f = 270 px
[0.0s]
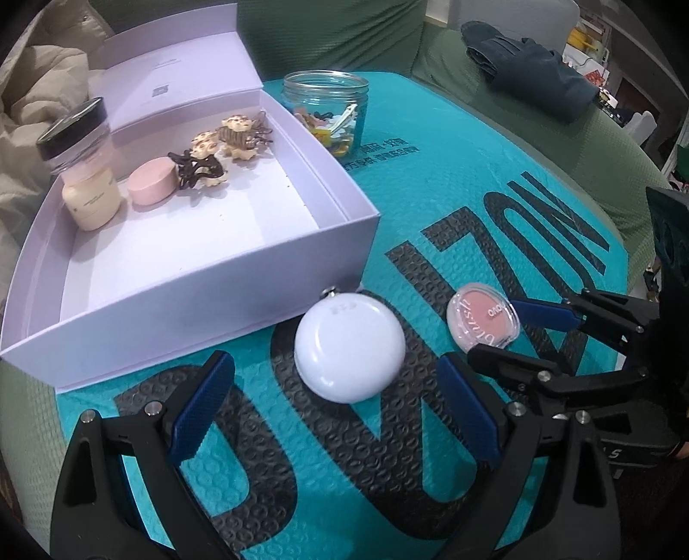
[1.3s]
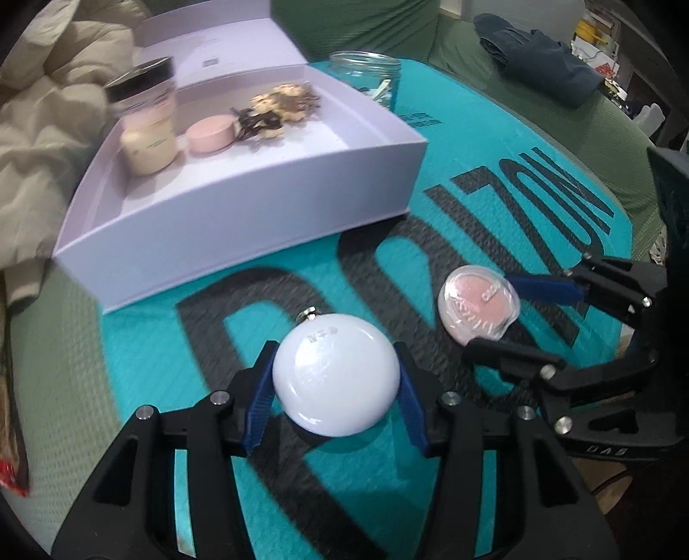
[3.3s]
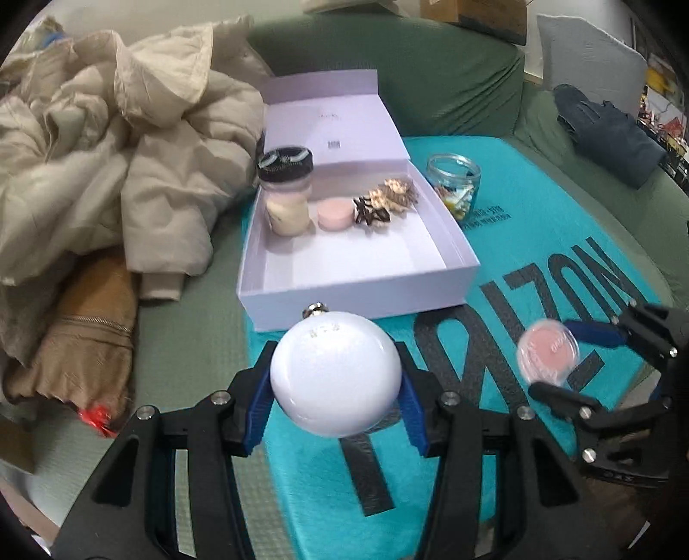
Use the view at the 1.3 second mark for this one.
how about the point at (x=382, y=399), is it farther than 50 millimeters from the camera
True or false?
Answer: True.
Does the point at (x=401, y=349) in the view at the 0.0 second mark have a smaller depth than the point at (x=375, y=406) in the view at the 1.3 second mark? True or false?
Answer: False.
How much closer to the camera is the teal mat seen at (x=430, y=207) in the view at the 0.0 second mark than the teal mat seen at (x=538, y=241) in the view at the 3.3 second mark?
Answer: 99 millimeters.
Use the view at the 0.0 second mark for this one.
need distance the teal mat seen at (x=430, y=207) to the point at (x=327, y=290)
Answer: 136 millimeters.
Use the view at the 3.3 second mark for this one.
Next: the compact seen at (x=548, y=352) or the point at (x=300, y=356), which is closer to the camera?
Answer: The point at (x=300, y=356).
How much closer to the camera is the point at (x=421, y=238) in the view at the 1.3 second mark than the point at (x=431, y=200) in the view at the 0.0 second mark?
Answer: 43 millimeters.
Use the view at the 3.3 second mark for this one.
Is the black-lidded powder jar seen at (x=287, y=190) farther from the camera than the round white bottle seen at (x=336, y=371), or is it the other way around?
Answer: The black-lidded powder jar.
